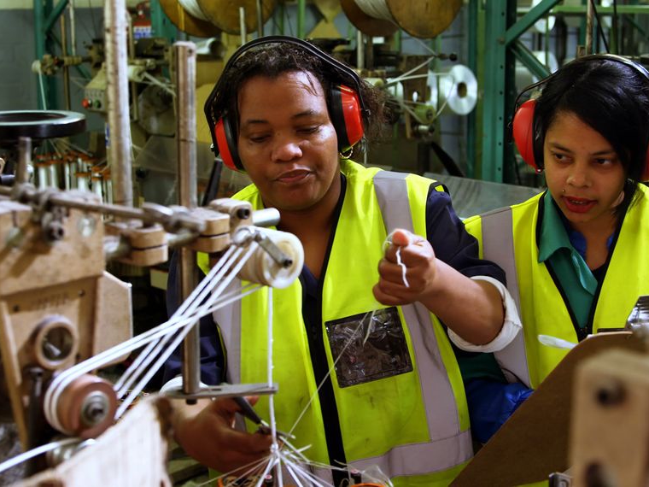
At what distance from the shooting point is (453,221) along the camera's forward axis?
1871mm

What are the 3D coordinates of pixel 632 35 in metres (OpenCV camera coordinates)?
(2.47, -1.67, 7.19)

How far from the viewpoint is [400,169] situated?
15.8 ft

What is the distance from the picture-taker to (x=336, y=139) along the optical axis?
1.78 meters

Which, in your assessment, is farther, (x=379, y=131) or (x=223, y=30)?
(x=223, y=30)

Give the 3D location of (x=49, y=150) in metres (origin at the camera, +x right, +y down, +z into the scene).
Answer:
(-1.68, -0.57, 5.69)

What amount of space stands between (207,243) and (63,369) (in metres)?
0.22

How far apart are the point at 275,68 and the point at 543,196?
67 cm

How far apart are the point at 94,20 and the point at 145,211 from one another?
5.81 m

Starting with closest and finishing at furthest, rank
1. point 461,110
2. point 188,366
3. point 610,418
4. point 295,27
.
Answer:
point 610,418 < point 188,366 < point 461,110 < point 295,27

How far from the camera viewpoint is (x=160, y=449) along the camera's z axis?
1079 millimetres

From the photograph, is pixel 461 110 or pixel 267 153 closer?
pixel 267 153

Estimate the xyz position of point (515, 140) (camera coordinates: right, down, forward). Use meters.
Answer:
(0.43, -0.23, 2.01)

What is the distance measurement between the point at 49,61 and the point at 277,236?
15.3 feet

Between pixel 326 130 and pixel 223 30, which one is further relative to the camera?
pixel 223 30

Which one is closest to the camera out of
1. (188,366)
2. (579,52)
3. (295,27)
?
(188,366)

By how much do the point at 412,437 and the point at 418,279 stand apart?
17.3 inches

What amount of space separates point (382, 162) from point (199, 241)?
389cm

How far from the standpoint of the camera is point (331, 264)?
71.8 inches

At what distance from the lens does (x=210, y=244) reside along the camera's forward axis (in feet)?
3.68

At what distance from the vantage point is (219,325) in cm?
178

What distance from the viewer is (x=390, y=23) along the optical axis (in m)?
4.39

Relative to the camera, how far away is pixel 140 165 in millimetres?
4767
